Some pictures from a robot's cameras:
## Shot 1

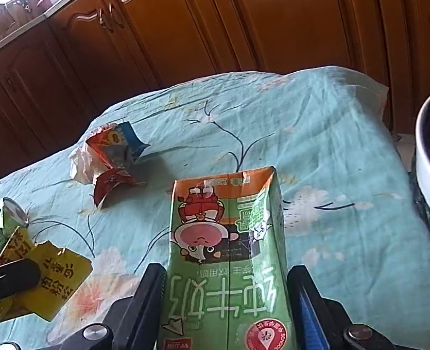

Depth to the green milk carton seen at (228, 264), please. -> around 10.9 cm
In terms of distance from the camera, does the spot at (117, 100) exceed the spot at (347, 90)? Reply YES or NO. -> YES
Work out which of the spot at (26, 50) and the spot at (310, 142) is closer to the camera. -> the spot at (310, 142)
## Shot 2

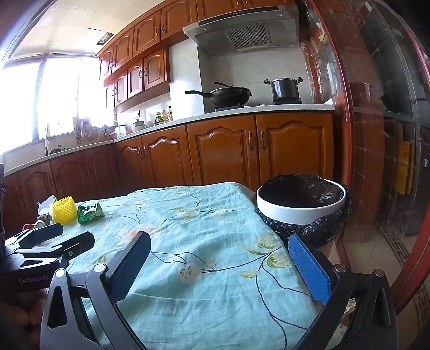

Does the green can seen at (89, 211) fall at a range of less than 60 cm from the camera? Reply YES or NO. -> YES
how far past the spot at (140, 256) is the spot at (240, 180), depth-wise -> around 92.6 cm
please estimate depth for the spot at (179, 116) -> around 136.3 cm
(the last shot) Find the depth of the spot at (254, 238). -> around 23.9 cm
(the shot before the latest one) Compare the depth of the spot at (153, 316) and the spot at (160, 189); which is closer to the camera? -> the spot at (153, 316)
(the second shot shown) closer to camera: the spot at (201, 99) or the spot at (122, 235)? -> the spot at (122, 235)
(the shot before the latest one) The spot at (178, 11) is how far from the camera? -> around 90.8 cm
